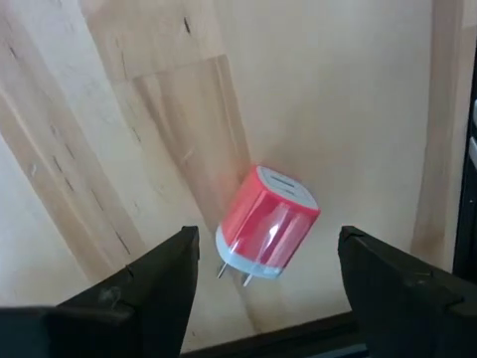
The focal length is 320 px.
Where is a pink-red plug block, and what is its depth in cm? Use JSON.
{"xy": [267, 221], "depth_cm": 12.1}
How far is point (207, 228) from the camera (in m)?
0.15
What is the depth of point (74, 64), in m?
0.11
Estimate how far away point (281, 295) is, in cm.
17.8
